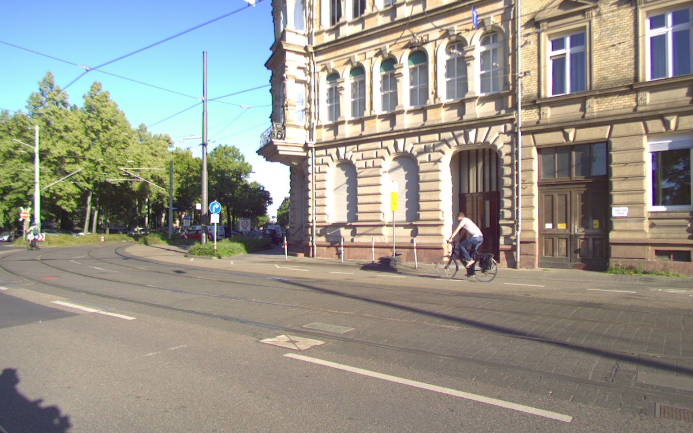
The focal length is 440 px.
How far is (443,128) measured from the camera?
1611 cm

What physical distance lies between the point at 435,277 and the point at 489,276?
1647 millimetres

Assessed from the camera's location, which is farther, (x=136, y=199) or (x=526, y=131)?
(x=136, y=199)

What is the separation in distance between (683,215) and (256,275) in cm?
1185

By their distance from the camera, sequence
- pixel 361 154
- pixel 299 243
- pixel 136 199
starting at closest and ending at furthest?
1. pixel 361 154
2. pixel 299 243
3. pixel 136 199

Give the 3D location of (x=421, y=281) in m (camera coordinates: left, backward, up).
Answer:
(-1.81, -10.55, -1.51)

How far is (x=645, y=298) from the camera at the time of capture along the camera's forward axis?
803 cm

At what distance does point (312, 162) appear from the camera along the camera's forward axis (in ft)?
64.7

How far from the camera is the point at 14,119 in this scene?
4291cm

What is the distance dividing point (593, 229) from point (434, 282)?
659 cm

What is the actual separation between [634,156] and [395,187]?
8.06 metres

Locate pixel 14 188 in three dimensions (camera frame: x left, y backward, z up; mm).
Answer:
(31531, -41916, 2528)

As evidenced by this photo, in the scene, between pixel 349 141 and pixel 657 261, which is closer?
pixel 657 261

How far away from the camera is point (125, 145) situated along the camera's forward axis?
51968mm

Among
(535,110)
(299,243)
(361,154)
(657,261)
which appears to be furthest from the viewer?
(299,243)

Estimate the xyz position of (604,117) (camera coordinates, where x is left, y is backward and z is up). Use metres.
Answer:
(-7.73, -13.21, 2.87)

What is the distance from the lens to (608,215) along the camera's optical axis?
13.4 metres

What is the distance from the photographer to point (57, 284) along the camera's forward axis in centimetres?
989

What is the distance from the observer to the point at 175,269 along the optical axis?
1366 cm

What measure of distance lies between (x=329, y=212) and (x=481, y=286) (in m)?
10.5

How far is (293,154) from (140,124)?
6223 cm

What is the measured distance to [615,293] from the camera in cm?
848

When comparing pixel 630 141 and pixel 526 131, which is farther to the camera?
pixel 526 131
